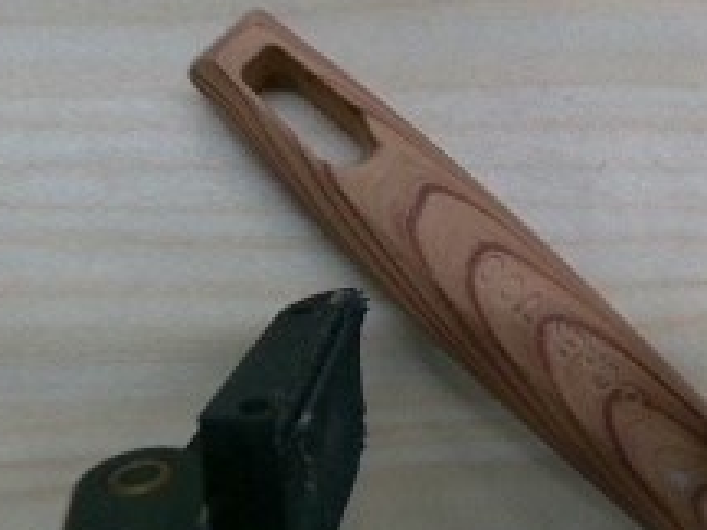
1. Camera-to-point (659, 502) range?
3.7 inches
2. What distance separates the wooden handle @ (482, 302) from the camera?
4.4 inches
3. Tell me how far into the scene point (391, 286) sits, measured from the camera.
4.6 inches
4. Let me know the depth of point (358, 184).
4.5 inches
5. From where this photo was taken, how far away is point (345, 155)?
4.9 inches
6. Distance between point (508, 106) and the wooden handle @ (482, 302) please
1.6 inches
